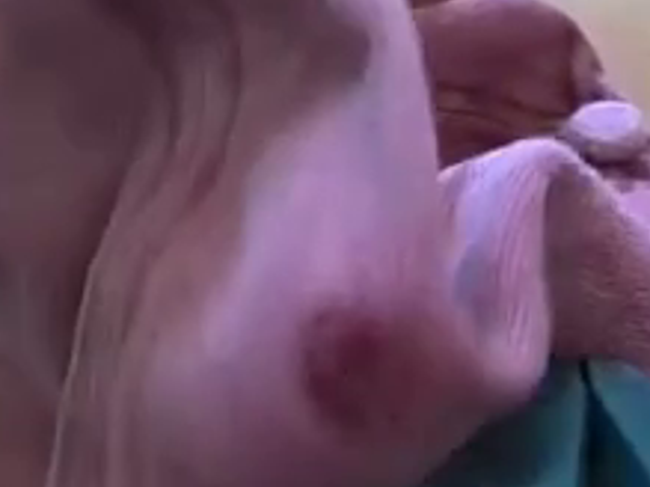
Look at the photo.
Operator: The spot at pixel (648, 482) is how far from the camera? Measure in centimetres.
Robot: Roughly 7.1 centimetres.
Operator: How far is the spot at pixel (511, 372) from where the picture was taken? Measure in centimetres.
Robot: 9.1 centimetres.
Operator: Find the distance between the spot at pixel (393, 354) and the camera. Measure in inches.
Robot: Close to 3.5 inches.
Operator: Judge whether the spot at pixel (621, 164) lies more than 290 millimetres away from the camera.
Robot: No.
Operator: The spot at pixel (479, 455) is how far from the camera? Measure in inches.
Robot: Looks like 3.0 inches.
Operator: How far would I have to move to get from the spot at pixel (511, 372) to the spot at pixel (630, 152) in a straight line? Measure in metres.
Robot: roughly 0.069 metres
